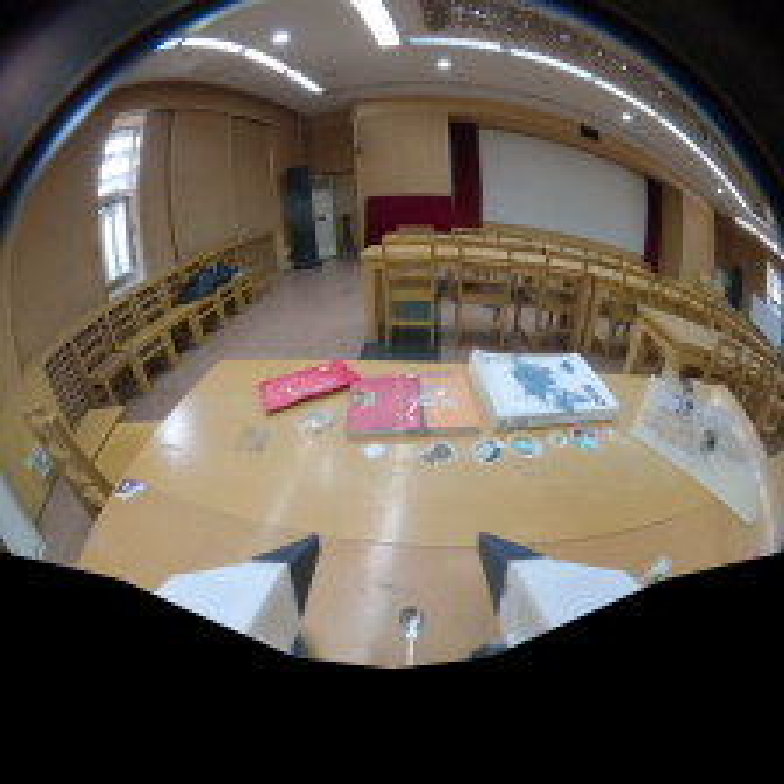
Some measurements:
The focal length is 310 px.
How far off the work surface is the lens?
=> ~355 millimeters
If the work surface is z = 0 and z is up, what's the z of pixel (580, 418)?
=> ~16 millimeters
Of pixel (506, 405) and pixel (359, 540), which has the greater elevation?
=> pixel (506, 405)
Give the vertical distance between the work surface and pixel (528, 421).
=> ~17 millimeters
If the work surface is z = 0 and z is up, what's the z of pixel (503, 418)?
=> ~27 millimeters
